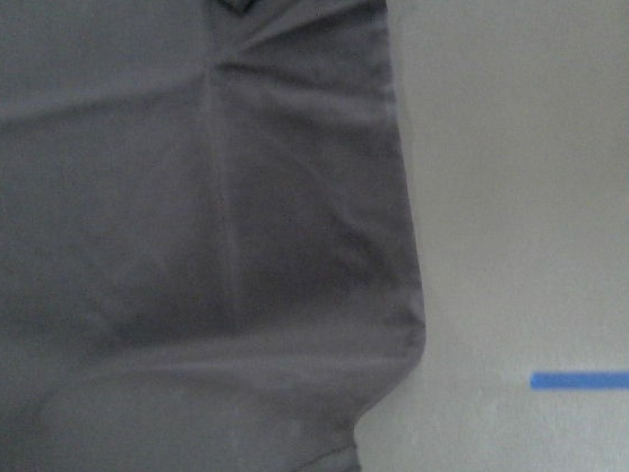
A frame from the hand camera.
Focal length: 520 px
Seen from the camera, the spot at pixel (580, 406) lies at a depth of 11.4 inches.
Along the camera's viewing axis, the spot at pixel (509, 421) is 11.8 inches out.
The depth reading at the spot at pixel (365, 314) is 12.0 inches.
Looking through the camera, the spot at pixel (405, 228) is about 11.6 inches away.
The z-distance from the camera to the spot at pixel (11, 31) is 13.1 inches.
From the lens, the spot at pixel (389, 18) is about 11.0 inches away.
